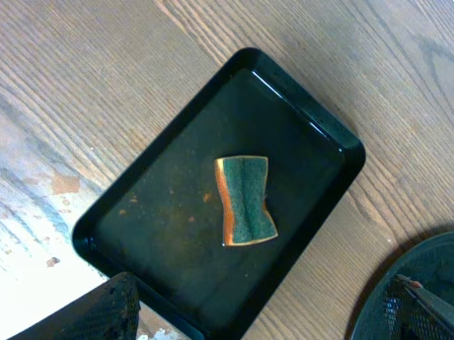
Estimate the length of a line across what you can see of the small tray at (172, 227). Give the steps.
Actual size: about 20.1 cm
Opposite edges: (153, 141), (302, 252)
Apparent size = sqrt((302 - 153)^2 + (252 - 141)^2) = 186 px
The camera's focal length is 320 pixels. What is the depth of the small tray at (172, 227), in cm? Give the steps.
Distance = focal length * actual size / apparent size = 320 * 20.1 / 186 = 34.6 cm
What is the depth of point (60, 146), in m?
0.321
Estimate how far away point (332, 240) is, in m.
0.384
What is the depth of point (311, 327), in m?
0.366
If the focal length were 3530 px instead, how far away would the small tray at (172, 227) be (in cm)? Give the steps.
Distance = focal length * actual size / apparent size = 3530 * 20.1 / 186 = 381.5 cm
